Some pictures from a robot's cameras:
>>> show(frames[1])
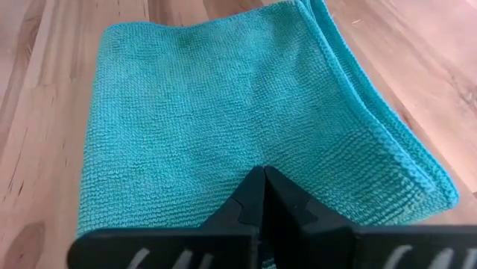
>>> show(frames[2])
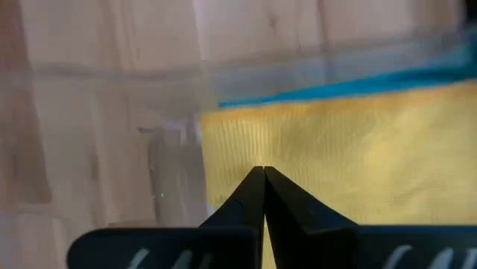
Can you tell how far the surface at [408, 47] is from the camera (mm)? 165 mm
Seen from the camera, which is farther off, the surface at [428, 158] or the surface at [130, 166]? The surface at [130, 166]
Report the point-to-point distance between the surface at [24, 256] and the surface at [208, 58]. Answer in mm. 214 mm
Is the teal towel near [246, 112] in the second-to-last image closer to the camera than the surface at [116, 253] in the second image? No
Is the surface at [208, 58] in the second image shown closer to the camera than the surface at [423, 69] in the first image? No
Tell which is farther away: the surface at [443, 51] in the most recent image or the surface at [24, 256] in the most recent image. The surface at [24, 256] in the most recent image
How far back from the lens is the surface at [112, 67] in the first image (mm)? 148 mm
